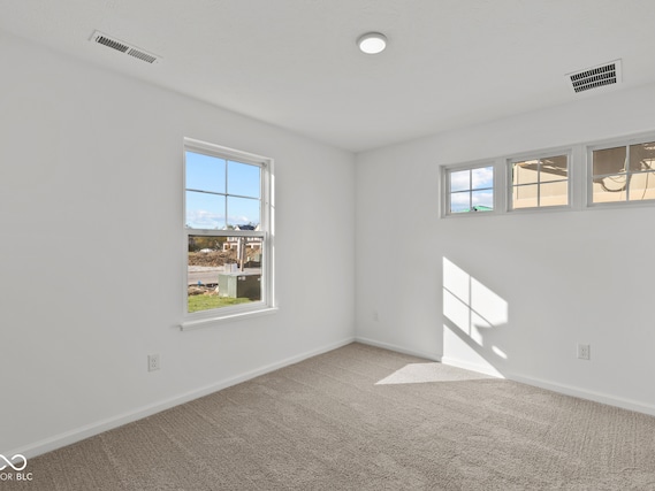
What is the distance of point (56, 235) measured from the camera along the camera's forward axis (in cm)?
239

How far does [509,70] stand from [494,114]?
88cm

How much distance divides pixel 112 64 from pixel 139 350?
2.08 m

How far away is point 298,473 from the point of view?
2.07 metres

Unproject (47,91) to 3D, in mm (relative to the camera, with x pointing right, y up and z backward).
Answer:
(-1800, 995, -2366)

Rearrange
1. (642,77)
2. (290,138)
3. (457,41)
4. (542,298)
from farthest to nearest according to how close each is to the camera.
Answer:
(290,138)
(542,298)
(642,77)
(457,41)

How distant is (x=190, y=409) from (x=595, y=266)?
3.53 meters

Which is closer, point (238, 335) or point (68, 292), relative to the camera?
point (68, 292)

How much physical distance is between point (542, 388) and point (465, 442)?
4.34 feet

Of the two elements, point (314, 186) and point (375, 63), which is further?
point (314, 186)

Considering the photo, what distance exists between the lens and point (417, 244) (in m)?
4.14

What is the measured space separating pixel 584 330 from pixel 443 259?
56.1 inches

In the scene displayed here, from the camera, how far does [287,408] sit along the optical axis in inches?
113

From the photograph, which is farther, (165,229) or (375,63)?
(165,229)

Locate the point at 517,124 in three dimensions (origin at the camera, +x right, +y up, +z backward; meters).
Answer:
(1.83, 1.16, -3.35)

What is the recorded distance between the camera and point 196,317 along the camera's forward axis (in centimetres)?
316

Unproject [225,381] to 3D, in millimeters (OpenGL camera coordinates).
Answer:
(-936, -1247, -3306)

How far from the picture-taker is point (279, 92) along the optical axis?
2.93 metres

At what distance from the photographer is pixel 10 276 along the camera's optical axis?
87.6 inches

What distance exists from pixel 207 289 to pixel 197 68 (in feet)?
5.99

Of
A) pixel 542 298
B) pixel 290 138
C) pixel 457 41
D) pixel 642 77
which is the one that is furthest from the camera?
pixel 290 138

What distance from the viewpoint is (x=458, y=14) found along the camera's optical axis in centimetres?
192

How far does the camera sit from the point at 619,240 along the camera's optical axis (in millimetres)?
2792
